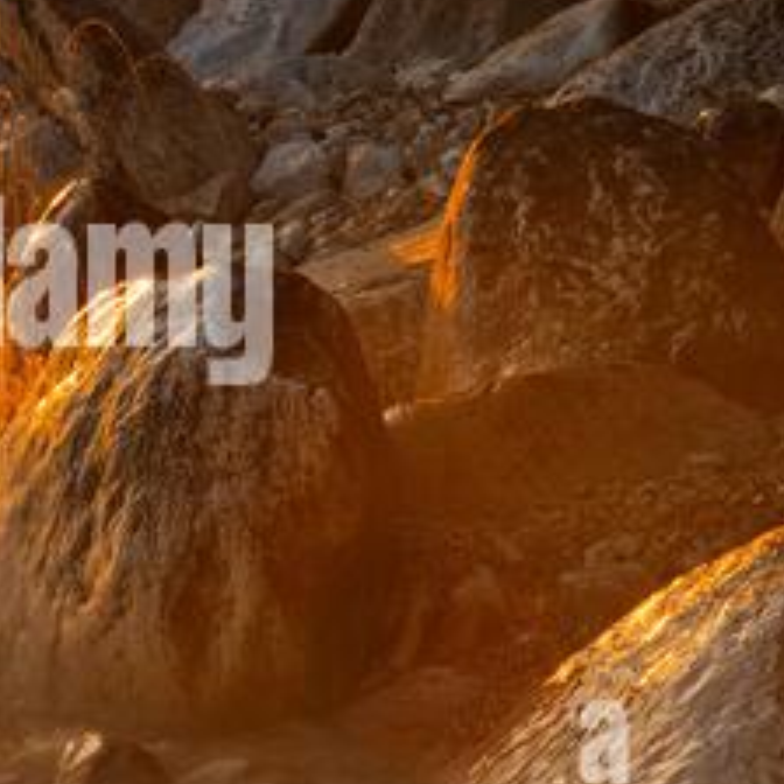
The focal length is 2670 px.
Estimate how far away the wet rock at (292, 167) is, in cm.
1102.3
